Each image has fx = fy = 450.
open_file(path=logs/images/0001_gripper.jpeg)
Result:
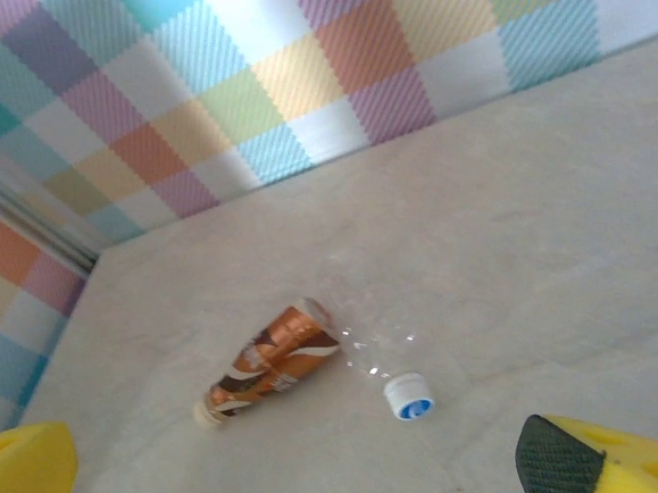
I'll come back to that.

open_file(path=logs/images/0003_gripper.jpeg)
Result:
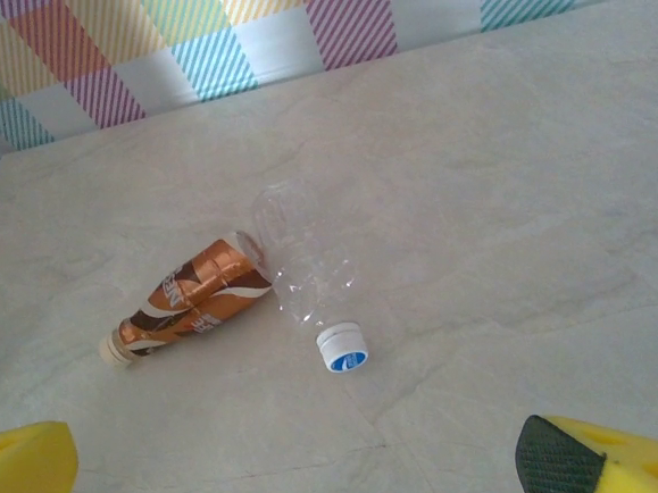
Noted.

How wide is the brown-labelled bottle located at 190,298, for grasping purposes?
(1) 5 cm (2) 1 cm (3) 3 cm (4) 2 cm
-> (1)
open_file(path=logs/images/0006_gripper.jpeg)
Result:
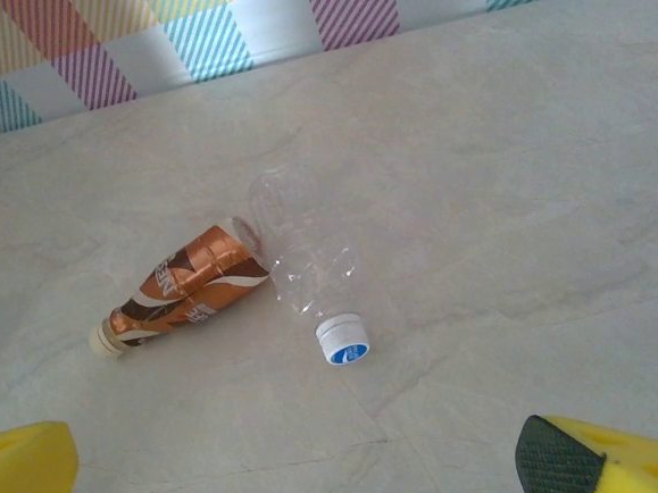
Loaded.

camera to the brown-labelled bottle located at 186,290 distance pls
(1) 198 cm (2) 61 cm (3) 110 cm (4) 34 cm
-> (4)
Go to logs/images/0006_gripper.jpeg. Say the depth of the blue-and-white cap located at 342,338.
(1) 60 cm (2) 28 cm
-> (2)
